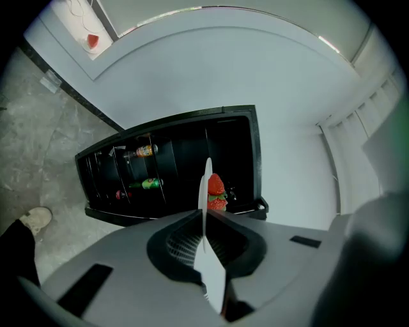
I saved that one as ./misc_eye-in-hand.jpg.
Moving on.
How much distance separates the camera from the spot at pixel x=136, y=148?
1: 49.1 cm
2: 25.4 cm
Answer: 1
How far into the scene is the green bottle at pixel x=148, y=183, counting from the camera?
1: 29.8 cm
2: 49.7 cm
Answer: 2
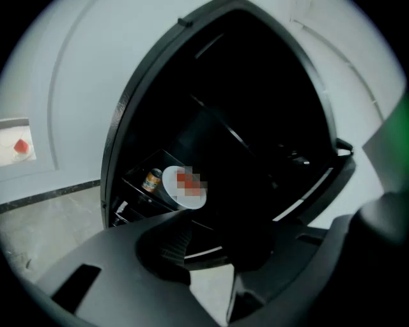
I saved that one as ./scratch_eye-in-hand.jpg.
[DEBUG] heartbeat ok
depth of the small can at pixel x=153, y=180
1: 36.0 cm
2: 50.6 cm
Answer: 1
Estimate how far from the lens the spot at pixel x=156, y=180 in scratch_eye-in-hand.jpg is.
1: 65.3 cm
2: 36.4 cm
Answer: 2
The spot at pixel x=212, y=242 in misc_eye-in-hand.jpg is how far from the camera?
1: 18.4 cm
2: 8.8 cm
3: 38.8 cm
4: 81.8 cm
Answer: 2
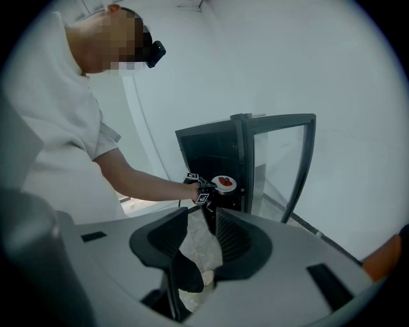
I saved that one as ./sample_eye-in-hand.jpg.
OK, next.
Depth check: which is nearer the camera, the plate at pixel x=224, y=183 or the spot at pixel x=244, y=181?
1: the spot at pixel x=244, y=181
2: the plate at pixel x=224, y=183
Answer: 1
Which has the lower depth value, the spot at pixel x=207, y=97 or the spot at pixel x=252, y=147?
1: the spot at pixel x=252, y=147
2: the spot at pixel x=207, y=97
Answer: 1
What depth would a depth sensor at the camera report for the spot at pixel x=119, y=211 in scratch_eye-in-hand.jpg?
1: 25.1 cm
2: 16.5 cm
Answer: 1
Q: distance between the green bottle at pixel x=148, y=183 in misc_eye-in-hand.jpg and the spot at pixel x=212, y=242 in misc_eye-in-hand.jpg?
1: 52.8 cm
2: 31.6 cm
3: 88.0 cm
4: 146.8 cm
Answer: 1
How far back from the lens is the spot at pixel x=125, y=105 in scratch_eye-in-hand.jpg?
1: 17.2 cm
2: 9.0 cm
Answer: 2
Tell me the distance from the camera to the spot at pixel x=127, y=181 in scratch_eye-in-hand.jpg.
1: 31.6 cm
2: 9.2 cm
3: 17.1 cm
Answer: 3
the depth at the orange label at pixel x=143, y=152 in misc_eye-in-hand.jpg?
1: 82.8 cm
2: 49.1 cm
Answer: 2
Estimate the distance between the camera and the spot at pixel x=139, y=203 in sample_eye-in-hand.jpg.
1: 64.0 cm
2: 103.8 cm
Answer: 2
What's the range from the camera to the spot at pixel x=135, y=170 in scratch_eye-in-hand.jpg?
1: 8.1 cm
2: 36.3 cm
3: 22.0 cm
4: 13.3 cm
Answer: 3
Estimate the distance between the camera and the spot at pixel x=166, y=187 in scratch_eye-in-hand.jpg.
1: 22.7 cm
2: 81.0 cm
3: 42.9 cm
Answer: 1
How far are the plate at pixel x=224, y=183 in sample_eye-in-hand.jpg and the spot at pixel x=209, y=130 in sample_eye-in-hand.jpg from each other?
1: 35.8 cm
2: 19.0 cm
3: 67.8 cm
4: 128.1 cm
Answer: 1
